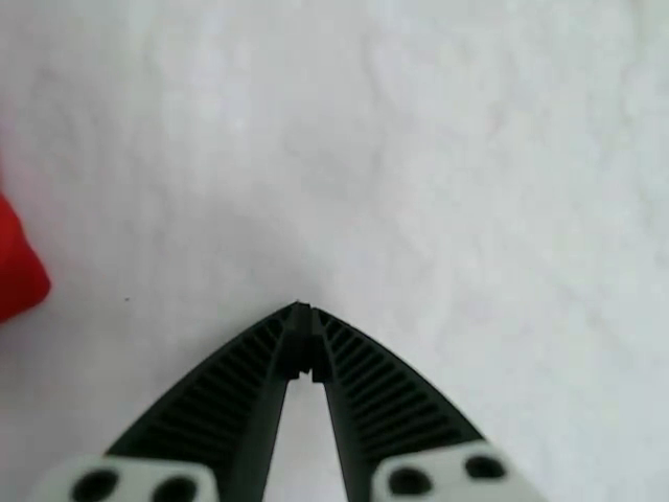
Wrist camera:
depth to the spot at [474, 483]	7.3 centimetres
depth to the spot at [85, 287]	13.1 centimetres
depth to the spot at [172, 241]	12.7 centimetres
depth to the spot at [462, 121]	11.7 centimetres
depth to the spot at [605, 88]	11.4 centimetres
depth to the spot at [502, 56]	11.4 centimetres
